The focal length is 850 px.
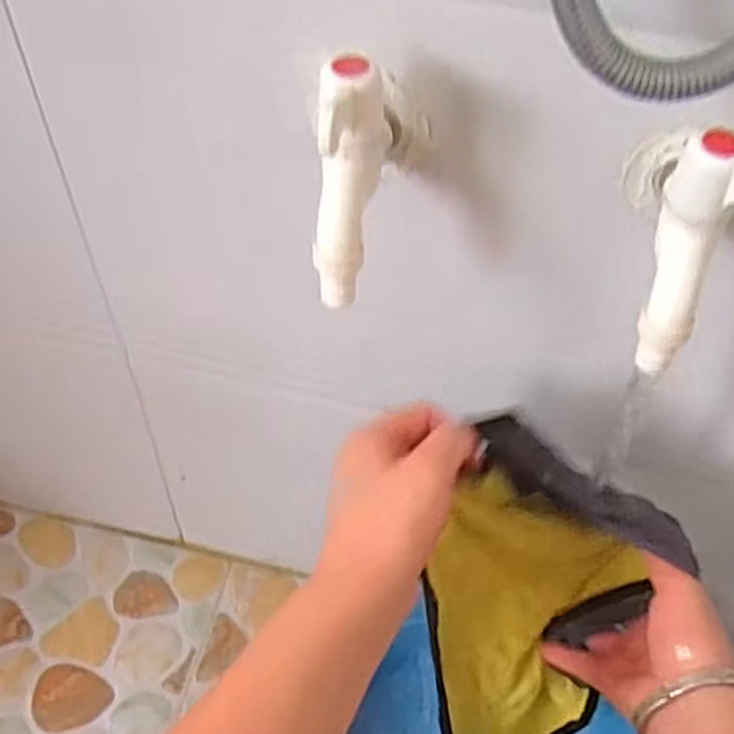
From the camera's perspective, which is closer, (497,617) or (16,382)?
(497,617)

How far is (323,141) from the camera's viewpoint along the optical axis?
0.32 m

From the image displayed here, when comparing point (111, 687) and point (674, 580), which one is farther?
point (111, 687)

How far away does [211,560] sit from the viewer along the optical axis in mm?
840

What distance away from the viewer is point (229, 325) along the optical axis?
61.0 centimetres

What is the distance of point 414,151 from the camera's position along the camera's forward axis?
1.362 feet

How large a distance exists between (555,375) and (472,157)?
168mm

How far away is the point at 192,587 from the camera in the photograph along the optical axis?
32.33 inches

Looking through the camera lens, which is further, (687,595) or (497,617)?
(497,617)

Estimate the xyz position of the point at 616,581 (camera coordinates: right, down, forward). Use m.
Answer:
(0.154, 0.133, 0.519)

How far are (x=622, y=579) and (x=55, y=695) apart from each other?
20.77 inches

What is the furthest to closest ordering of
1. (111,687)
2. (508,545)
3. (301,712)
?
(111,687)
(508,545)
(301,712)

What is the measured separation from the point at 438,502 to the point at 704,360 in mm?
182

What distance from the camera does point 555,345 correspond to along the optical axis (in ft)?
1.68

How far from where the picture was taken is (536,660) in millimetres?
560

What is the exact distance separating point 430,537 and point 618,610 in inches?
7.77

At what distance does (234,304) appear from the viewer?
593 millimetres

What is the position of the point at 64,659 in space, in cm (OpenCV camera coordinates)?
(-28.2, 27.2, 78.0)

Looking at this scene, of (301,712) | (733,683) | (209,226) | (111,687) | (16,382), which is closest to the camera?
(301,712)

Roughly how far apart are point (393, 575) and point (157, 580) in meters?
0.51

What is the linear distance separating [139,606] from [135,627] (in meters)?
0.02

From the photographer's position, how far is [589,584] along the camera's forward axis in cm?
52.3

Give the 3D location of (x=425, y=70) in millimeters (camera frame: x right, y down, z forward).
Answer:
(26, -130, 385)
